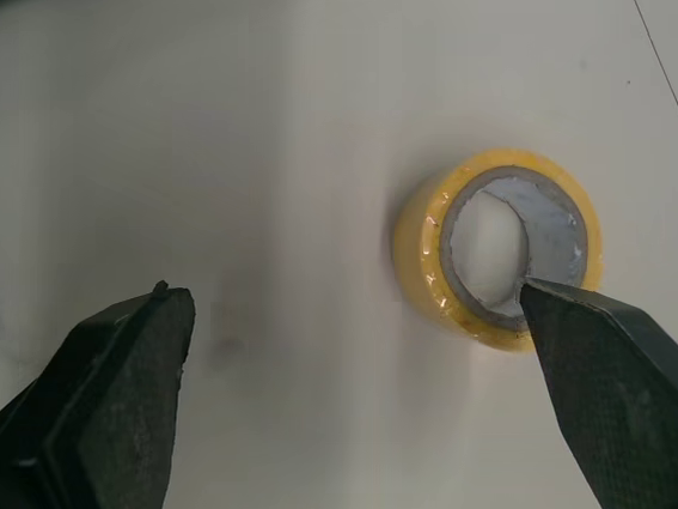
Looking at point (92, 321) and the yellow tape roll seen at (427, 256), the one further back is the yellow tape roll seen at (427, 256).
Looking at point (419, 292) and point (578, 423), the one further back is point (419, 292).
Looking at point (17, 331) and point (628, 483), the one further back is point (17, 331).
